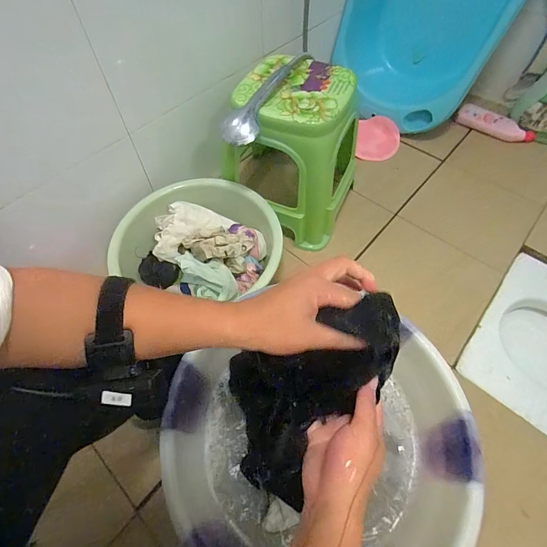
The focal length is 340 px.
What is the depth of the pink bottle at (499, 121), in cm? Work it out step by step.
Edges: (458, 111), (533, 140)
Physical span ≈ 26.5 cm
Span in pixels = sqrt((533 - 458)^2 + (140 - 111)^2) = 80 px
Depth = focal length * physical span / span in pixels = 340 * 26.5 / 80 = 112.6 cm
